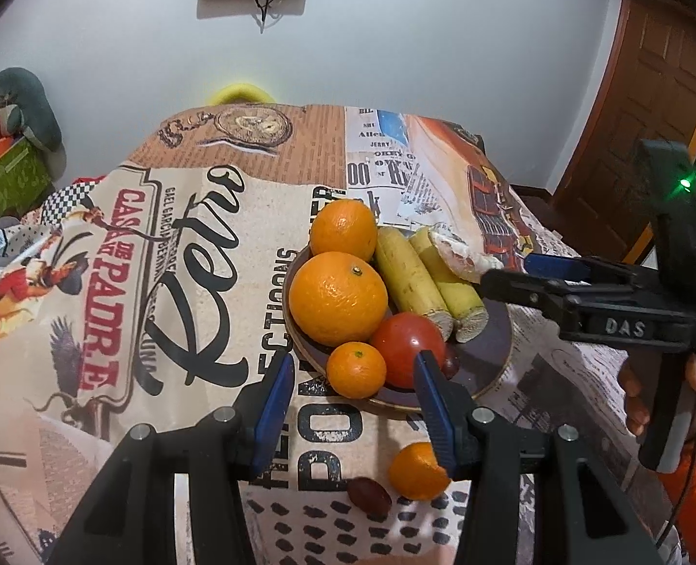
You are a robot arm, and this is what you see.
Measured from the camera, the small orange at pixel <418, 471> is 14 centimeters away.
Of the spot at <296, 241> and the spot at <278, 487>, the one in front from the camera's view is the spot at <278, 487>.
When the spot at <242, 246> and the spot at <470, 319> are compared by camera distance, the farther is the spot at <242, 246>.
